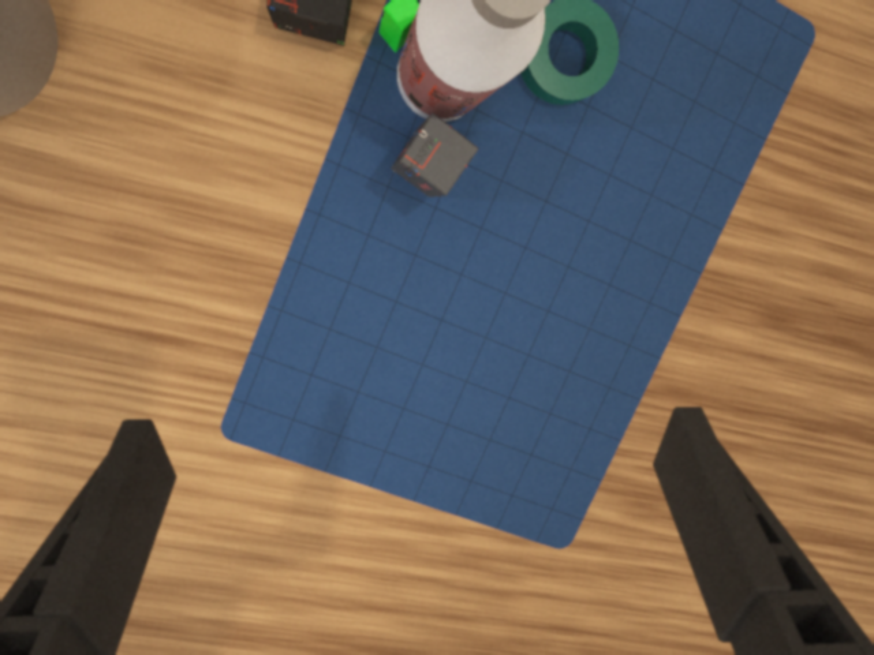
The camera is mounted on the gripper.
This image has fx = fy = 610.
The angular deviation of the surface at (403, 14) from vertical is 89°.
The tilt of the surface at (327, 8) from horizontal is 0°.
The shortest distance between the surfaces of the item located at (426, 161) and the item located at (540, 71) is 64 millimeters.
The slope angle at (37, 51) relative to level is 85°.
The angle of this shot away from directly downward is 14°.
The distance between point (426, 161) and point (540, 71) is 109 millimeters.
